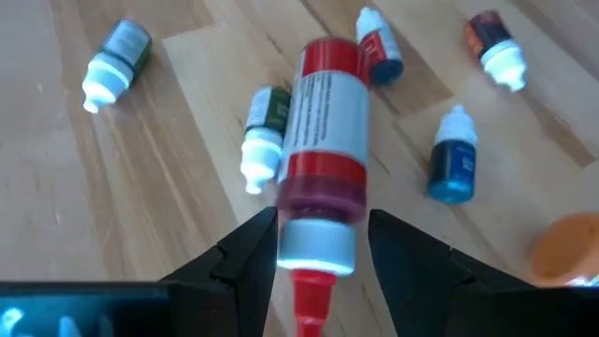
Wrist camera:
Q: Comparing the red nozzle with the white label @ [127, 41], which one lies closer to the fingertips of the gripper?
A: The red nozzle
Q: If a person carried the white label to the red bottle, would they be moving it farther from the camera or closer to the camera?
A: Closer
Q: Taking the red bottle as the fixed target, in which direction, right or left, must the white label travel within the frame?
A: Right
Q: If the gripper has to get away from the red bottle, which way should it move vertically in the image, down or up?
A: Down
